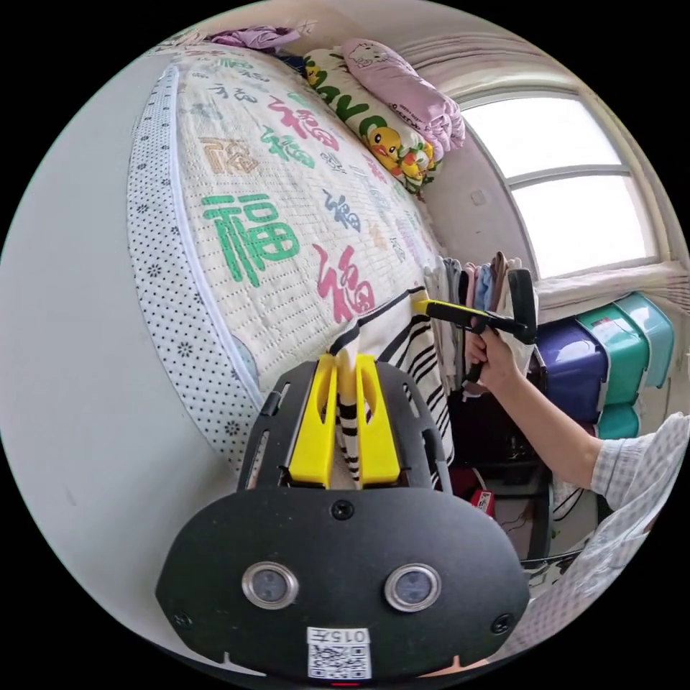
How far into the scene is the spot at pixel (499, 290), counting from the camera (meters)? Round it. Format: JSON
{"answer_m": 0.42}
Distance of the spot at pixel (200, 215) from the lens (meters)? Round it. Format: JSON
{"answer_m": 0.12}
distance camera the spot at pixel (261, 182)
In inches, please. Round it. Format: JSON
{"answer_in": 7}
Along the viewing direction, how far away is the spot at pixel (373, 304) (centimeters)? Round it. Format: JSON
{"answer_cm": 29}
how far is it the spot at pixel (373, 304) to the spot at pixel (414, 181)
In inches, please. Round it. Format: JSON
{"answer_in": 36}
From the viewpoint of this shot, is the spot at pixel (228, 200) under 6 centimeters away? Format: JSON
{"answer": false}
